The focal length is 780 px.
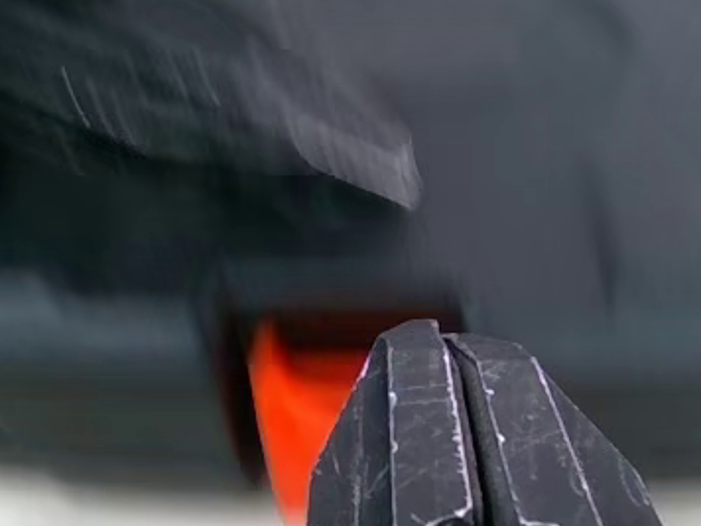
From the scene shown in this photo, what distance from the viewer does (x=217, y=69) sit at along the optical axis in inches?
4.64

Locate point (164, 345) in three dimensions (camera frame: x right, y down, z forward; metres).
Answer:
(-0.027, 0.012, 0.115)

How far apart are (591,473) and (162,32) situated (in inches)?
3.58

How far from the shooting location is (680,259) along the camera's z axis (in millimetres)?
125

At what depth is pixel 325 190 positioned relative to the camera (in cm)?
12.3

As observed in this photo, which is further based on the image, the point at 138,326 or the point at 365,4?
the point at 365,4

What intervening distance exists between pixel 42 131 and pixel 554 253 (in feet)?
0.27

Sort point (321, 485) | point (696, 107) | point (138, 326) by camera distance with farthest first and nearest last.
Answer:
point (696, 107) > point (138, 326) > point (321, 485)

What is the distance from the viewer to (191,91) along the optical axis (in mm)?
119

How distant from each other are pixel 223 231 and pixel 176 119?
0.02 metres

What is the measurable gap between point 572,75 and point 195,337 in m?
0.09

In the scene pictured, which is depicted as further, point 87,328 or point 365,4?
point 365,4

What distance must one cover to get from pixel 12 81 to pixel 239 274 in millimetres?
45

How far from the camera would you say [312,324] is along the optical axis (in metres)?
0.12

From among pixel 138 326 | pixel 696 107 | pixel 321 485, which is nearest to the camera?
pixel 321 485

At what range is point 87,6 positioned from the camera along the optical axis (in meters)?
0.12

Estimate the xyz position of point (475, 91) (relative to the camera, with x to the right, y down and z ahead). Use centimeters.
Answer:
(2.3, -3.1, 14.4)

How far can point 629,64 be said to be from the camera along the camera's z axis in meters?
0.15

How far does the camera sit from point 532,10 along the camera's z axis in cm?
16.4

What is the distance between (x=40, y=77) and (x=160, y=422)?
0.184 feet

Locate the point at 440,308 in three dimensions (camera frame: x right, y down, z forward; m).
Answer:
(0.013, 0.007, 0.115)

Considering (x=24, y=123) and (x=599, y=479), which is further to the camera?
(x=24, y=123)

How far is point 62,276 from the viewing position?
11.9 centimetres
